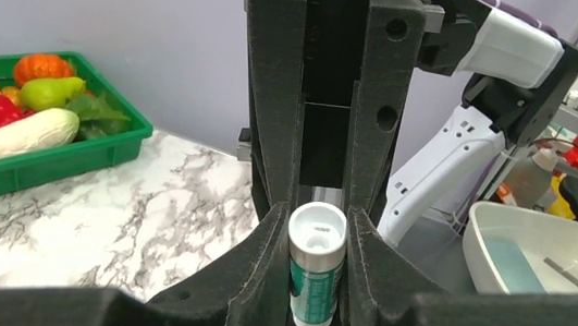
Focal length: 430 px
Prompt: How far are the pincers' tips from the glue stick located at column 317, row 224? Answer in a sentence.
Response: From the end effector fingertips to the glue stick located at column 317, row 224 it is 0.026m.

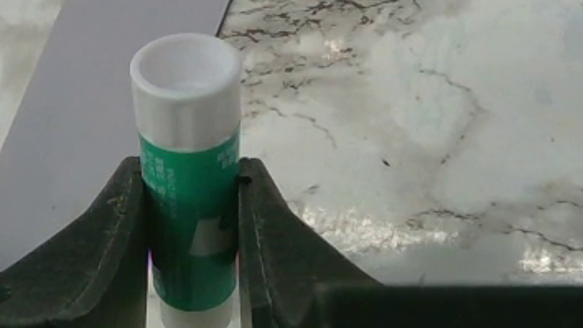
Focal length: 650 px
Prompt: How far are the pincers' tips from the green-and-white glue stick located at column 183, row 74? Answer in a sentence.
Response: From the end effector fingertips to the green-and-white glue stick located at column 183, row 74 it is 0.042m.

